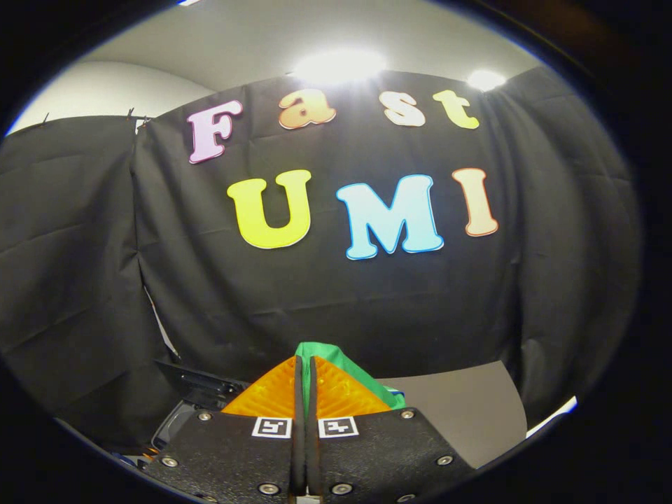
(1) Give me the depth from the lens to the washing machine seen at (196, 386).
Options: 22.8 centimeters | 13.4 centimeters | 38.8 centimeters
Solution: 38.8 centimeters
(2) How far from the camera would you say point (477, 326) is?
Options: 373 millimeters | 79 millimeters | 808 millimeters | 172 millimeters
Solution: 808 millimeters
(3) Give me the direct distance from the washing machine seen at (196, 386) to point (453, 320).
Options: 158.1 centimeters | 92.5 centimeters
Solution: 92.5 centimeters
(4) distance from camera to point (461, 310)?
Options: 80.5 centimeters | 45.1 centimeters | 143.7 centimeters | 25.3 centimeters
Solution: 80.5 centimeters
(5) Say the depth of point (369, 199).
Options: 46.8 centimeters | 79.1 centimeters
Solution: 79.1 centimeters
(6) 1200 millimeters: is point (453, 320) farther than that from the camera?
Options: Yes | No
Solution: No
